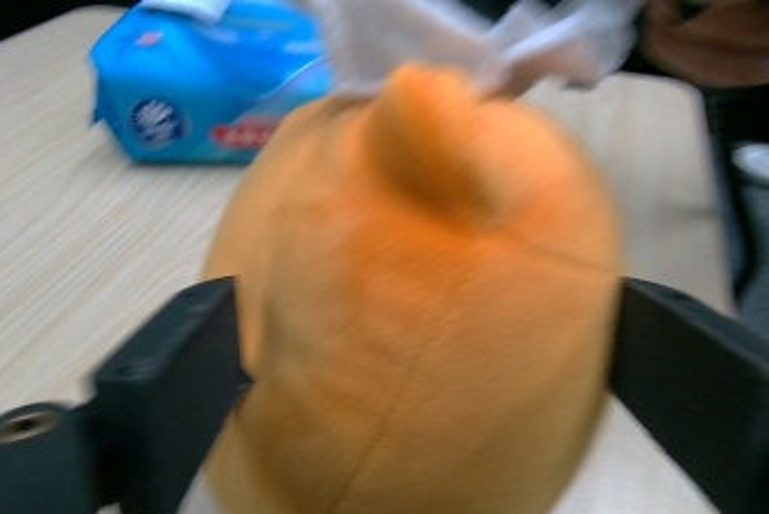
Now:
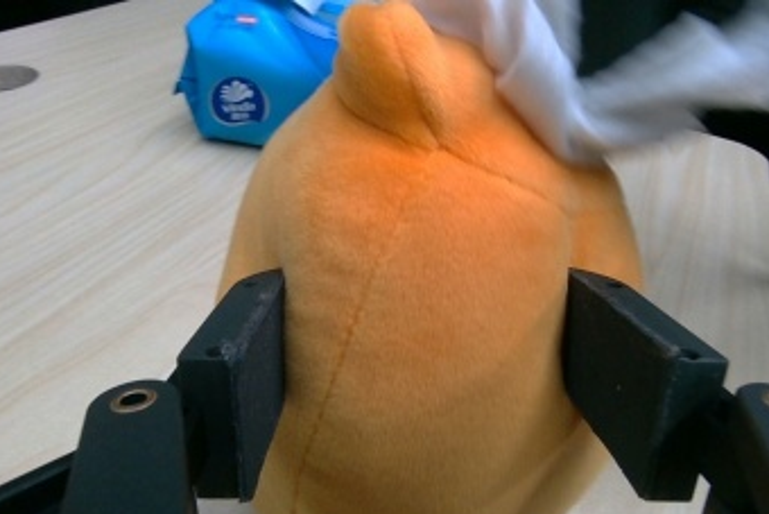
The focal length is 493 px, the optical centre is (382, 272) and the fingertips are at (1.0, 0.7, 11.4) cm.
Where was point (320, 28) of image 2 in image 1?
[226, 34]
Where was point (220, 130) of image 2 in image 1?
[148, 151]
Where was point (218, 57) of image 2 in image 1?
[128, 81]
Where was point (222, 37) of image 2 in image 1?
[129, 59]
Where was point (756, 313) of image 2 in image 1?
[692, 246]
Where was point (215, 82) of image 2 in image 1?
[131, 106]
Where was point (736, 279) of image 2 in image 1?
[670, 216]
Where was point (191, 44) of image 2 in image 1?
[99, 71]
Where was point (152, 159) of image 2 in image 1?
[83, 193]
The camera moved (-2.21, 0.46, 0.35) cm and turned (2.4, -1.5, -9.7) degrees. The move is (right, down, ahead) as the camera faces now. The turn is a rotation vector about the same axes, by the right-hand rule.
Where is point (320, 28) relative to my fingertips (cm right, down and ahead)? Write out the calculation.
In image 1: (226, 34)
Lens distortion: small
Corrected for the turn = (226, 34) rotated by (-2.4, 1.5, 9.7) degrees = (282, 39)
Parallax in x = 282 - 320 = -38 px
Pixels from centre = 282 - 382 = -100 px
Depth = (focal length * move right - pixels from centre * move ahead) / parallax = (493 * (-2.21) - (-100) * 0.35) / (-38) = (-1089.53 - (-35)) / (-38) = -1054.53 / (-38) = 27.8 cm
Right of the camera = (x - centre x) * depth / focal length = (320 - 382) * 27.8 / 493 = -3.5 cm
Down from the camera = (y - centre y) * depth / focal length = (28 - 272) * 27.8 / 493 = -13.8 cm
Offset = (right, down, depth) - fingertips = (-3.5, -13.8, 27.8) - (1.0, 0.7, 11.4) = (-4.5, -14.5, 16.4) cm
Is that point where the fingertips would close? no
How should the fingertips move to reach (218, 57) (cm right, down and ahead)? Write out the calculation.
In image 1: (128, 81)
Lens distortion: small
Corrected for the turn = (128, 81) rotated by (-2.4, 1.5, 9.7) degrees = (181, 69)
Parallax in x = 181 - 218 = -37 px
Pixels from centre = 181 - 382 = -201 px
Depth = (focal length * move right - pixels from centre * move ahead) / parallax = (493 * (-2.21) - (-201) * 0.35) / (-37) = (-1089.53 - (-70.35)) / (-37) = -1019.18 / (-37) = 27.5 cm
Right of the camera = (x - centre x) * depth / focal length = (218 - 382) * 27.5 / 493 = -9.1 cm
Down from the camera = (y - centre y) * depth / focal length = (57 - 272) * 27.5 / 493 = -12.0 cm
Offset = (right, down, depth) - fingertips = (-9.1, -12.0, 27.5) - (1.0, 0.7, 11.4) = (-10.1, -12.7, 16.1) cm
Is that point where the fingertips would close? no
